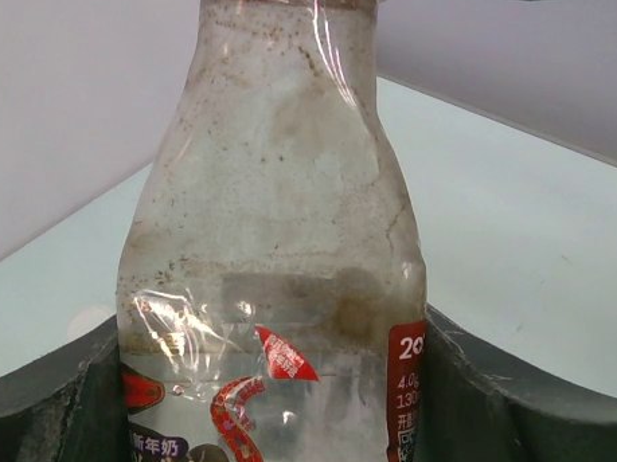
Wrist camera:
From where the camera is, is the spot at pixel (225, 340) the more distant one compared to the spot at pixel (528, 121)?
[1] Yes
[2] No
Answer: [2] No
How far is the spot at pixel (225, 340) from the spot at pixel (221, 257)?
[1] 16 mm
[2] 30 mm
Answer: [1] 16 mm
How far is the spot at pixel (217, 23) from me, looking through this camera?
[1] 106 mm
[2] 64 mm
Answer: [1] 106 mm
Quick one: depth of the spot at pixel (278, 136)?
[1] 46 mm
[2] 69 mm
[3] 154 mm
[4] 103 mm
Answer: [4] 103 mm
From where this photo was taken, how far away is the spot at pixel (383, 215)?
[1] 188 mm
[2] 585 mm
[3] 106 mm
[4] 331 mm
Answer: [3] 106 mm
